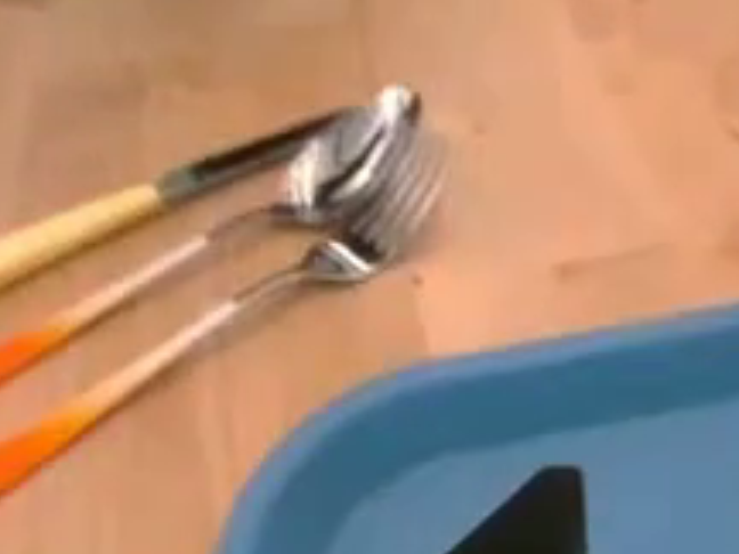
Does the camera see the spot at (460,217) from a shorter distance than the spot at (453,381)? True or false?
false

How far back from the lens is the spot at (35,545)? Report lengths in mm. A rough figure will do.
approx. 330mm

need distance the spot at (415,258) to the spot at (35,528)
Report lengths in mm. A rough figure will do.
approx. 145mm

